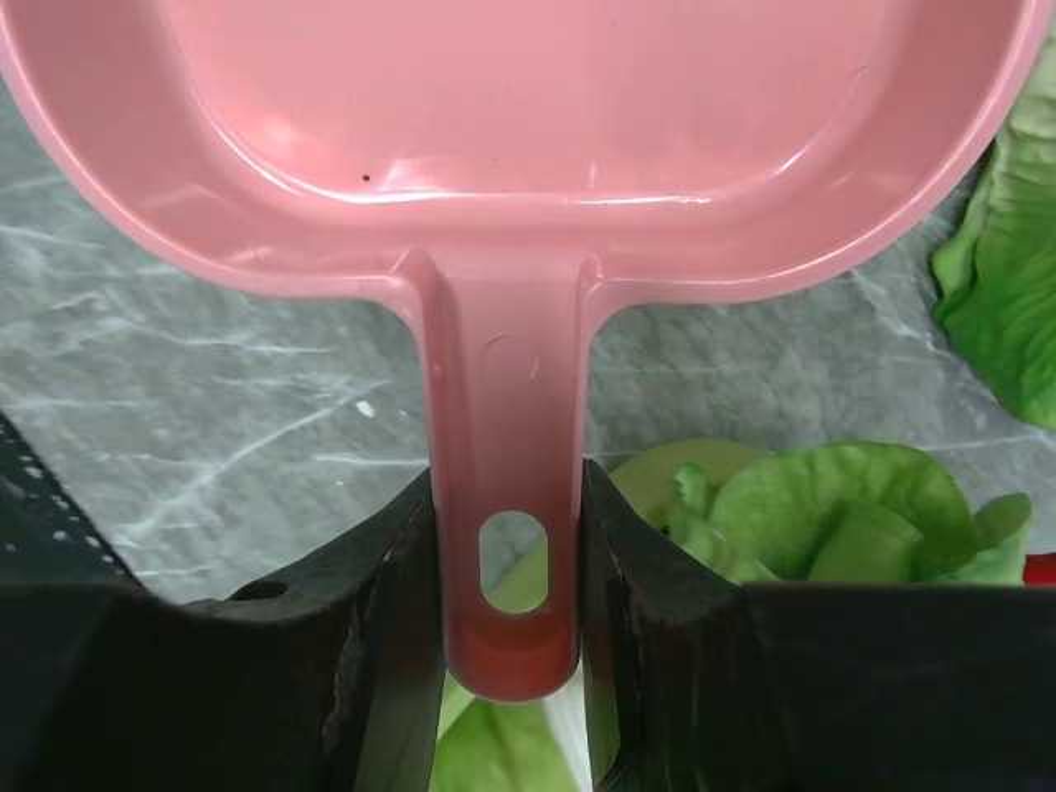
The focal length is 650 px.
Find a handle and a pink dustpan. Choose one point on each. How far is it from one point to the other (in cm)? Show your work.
Handle: pixel (504, 339), depth ≈ 10.4 cm
Pink dustpan: pixel (512, 174), depth ≈ 11.8 cm
Offset in the image plane ≈ 3.1 cm
Depth offset = 11.8 - 10.4 = 1.4 cm
Straight-line distance = sqrt(offset in the image plane^2 + depth offset^2) = sqrt(3.1^2 + 1.4^2) = 3.4 cm
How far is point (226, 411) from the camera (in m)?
0.27
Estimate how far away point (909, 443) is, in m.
0.30
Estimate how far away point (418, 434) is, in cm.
27.7
